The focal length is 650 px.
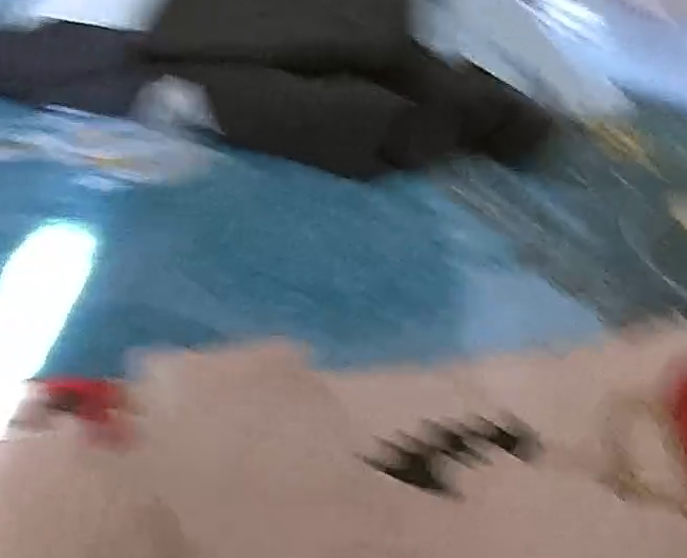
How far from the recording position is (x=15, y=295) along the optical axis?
22.8 centimetres

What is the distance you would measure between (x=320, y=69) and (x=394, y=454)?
261 mm

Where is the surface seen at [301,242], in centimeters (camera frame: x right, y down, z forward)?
(-1.7, -1.5, 27.3)

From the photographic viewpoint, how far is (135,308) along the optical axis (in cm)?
22.5

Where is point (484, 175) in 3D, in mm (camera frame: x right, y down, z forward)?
(79, -60, 358)

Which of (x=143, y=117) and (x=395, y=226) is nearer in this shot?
(x=395, y=226)

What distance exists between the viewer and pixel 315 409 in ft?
0.533

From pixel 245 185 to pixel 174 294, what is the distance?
10.0cm

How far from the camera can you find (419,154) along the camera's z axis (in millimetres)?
341

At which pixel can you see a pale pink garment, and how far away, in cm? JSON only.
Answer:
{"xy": [274, 538], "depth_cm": 12.5}

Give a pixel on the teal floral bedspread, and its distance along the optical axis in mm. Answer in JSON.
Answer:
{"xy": [252, 265], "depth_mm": 255}

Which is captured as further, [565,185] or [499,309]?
[565,185]

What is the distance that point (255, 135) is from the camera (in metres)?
0.346

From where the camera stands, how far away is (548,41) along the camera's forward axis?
505mm

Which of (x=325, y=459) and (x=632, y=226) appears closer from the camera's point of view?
(x=325, y=459)

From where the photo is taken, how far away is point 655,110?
58.4cm

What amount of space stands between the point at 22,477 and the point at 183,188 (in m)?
0.200

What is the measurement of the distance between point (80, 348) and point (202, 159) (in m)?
0.165

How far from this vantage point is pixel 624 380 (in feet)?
0.623
